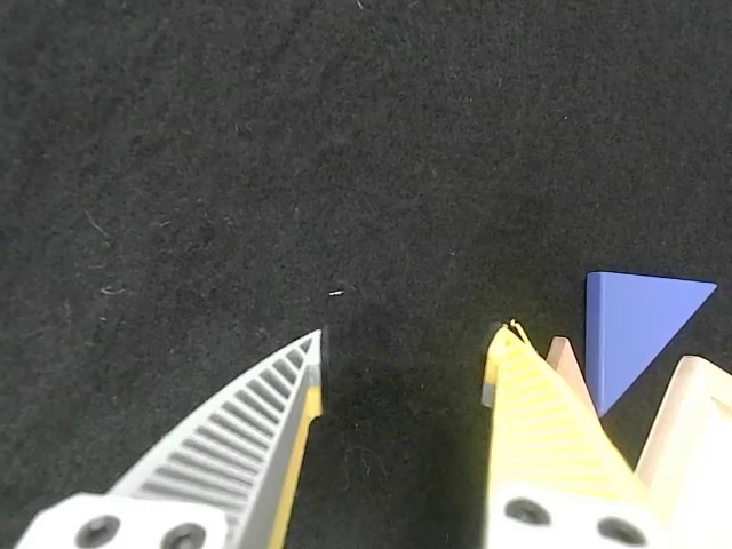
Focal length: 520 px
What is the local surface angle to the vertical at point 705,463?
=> approx. 86°
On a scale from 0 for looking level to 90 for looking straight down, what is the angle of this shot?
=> approx. 75°
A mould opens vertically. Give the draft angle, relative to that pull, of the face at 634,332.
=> approx. 89°
